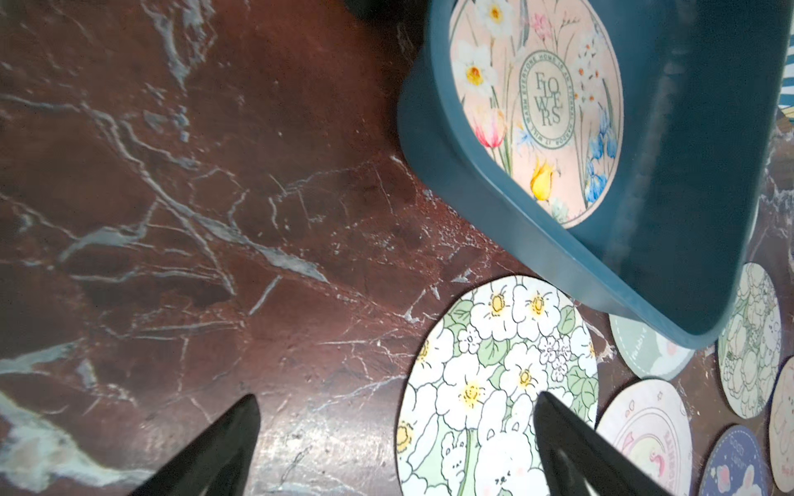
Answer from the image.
Give the distance from the end effector fingertips to the floral coaster located at x=508, y=346. Measure in cm.
Answer: 12.9 centimetres
